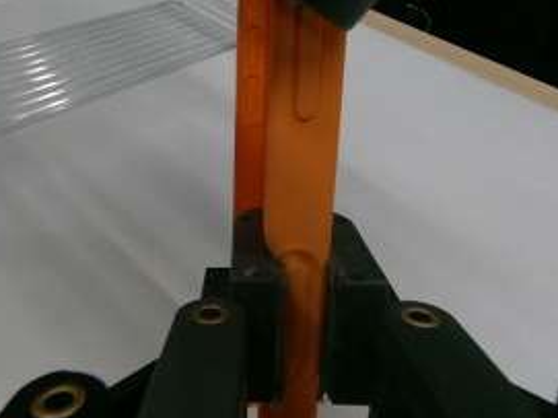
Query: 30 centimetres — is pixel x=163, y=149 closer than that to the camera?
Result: yes
